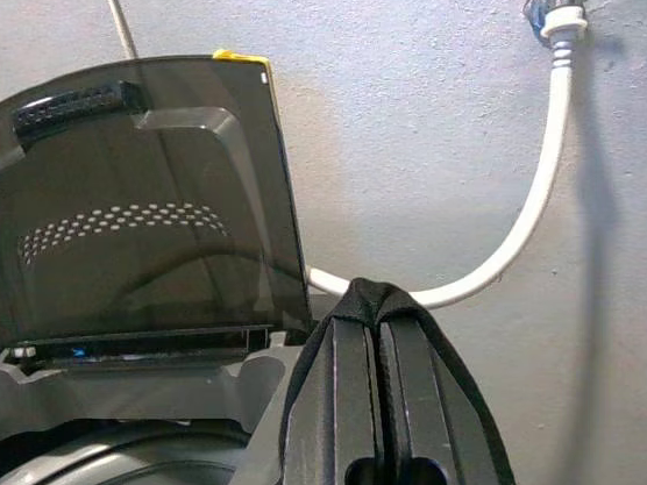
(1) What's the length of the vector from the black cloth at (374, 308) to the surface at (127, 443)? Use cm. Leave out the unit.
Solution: 56
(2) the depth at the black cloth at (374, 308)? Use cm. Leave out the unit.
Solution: 9
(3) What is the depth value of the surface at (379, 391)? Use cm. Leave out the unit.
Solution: 8
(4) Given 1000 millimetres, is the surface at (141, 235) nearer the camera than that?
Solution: yes
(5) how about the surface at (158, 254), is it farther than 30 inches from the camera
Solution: no
